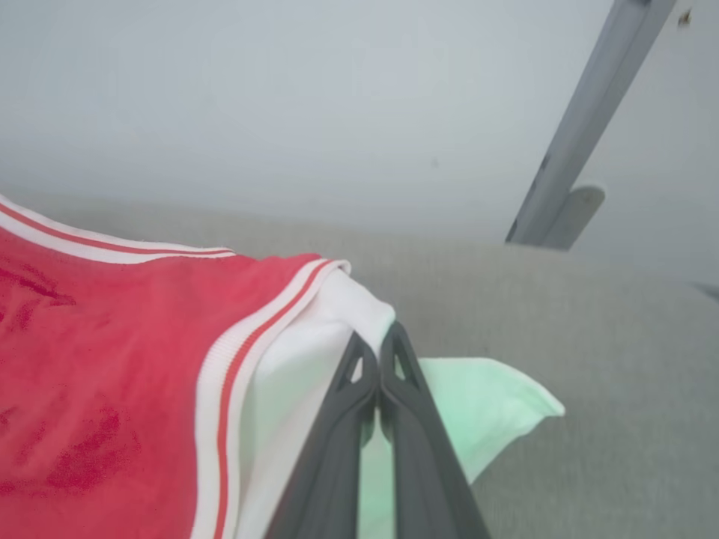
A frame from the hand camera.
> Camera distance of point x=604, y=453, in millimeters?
215 millimeters
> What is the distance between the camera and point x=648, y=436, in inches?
8.7 inches
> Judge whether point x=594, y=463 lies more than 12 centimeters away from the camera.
yes
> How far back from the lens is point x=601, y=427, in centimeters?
22.1 centimeters
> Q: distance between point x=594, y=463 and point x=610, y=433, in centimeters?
2.3 centimeters
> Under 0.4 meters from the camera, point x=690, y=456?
yes
